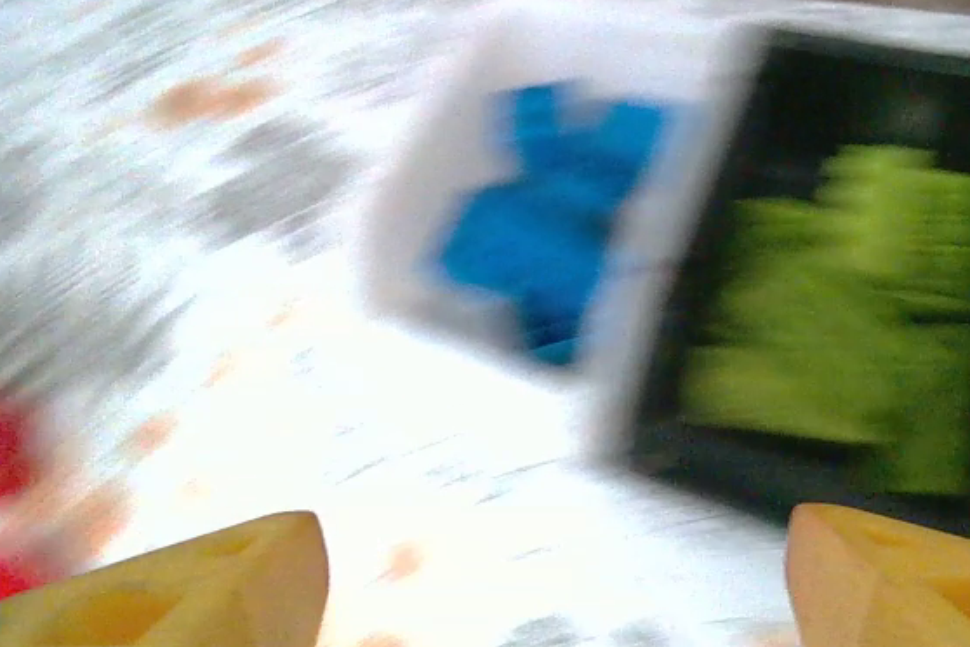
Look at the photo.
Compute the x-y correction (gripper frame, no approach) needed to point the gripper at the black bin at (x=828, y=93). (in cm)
Right: 11.3 centimeters and up: 2.6 centimeters
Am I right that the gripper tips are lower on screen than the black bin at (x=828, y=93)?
Yes
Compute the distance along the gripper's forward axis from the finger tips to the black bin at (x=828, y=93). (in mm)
208 millimeters
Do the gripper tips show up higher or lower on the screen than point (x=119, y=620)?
Higher
